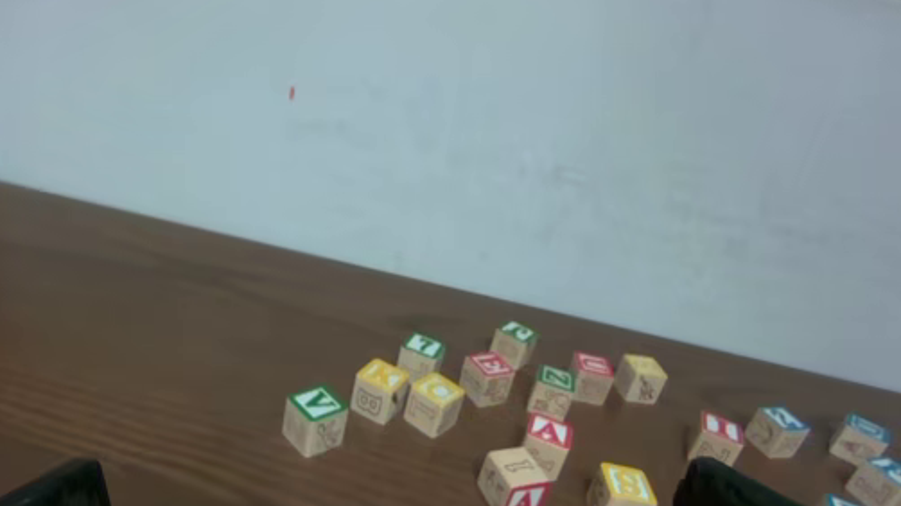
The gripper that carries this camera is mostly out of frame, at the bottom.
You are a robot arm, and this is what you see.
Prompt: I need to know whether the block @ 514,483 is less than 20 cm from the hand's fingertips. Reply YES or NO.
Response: NO

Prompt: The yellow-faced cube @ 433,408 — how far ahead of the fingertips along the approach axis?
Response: Looks like 10.1 in.

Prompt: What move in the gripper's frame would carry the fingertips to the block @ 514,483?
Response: Using the gripper's own axes, the move from the fingertips to the block @ 514,483 is 3.0 in to the right, 7.3 in down and 7.4 in forward.

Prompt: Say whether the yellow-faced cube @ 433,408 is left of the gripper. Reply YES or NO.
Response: NO

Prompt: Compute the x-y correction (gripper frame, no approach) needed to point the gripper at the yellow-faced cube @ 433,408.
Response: It's 1.2 in to the right and 7.2 in down.

